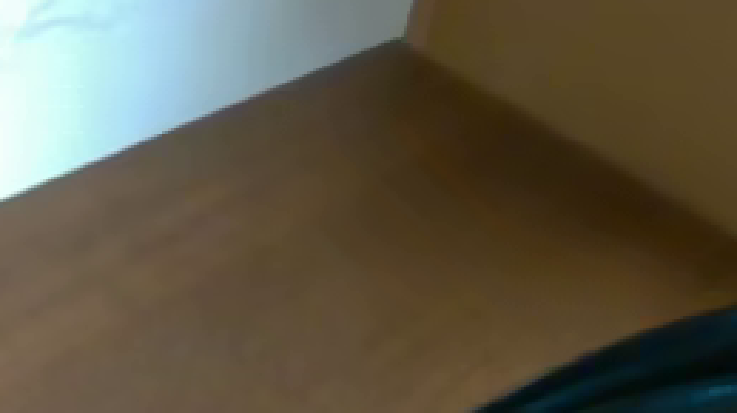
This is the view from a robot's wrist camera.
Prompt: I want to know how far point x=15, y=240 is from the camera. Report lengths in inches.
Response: 25

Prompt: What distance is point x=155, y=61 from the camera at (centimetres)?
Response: 73

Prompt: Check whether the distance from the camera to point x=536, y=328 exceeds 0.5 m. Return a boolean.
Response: true

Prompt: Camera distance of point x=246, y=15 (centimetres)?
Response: 79

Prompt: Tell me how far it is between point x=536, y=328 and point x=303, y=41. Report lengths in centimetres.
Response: 36

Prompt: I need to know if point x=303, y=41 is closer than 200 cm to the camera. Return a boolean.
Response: true

